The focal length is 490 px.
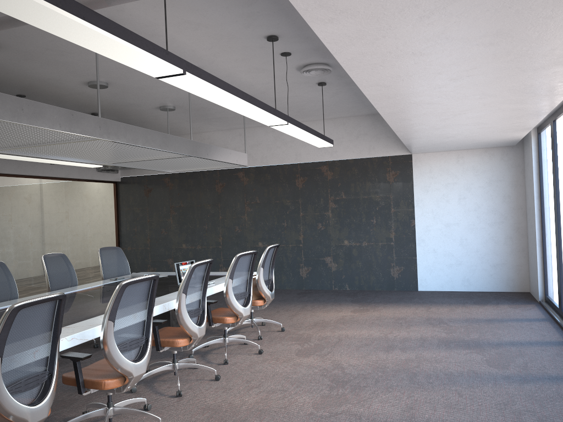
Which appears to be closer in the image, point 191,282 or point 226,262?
point 191,282

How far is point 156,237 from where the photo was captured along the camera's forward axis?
35.8 feet

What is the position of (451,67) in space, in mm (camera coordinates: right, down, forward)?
(1197, -1015, 3442)

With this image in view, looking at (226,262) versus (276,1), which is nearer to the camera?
(276,1)

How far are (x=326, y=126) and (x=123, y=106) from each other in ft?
12.7

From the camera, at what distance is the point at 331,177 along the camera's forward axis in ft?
31.4

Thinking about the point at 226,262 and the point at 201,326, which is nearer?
the point at 201,326

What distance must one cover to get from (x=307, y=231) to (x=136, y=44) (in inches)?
292

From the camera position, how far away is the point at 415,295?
8.54 meters

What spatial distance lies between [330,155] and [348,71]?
6.16 metres

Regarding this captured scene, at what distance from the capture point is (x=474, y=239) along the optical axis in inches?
343

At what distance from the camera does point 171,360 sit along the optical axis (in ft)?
17.5

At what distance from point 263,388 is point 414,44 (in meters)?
3.12

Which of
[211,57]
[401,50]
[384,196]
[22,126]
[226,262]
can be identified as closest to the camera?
[401,50]

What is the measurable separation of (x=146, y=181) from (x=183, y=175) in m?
0.97

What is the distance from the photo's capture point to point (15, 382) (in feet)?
8.99

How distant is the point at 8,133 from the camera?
4.01 meters

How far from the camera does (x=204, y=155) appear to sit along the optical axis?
6.16m

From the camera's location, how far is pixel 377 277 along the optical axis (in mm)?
9292

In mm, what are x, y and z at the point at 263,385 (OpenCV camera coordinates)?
(-168, 1591, 4444)

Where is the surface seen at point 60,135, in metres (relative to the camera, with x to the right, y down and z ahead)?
(-1.91, -0.65, 4.22)

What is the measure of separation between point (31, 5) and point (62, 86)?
4.89 m

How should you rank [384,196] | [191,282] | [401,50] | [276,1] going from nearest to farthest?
[401,50] → [276,1] → [191,282] → [384,196]
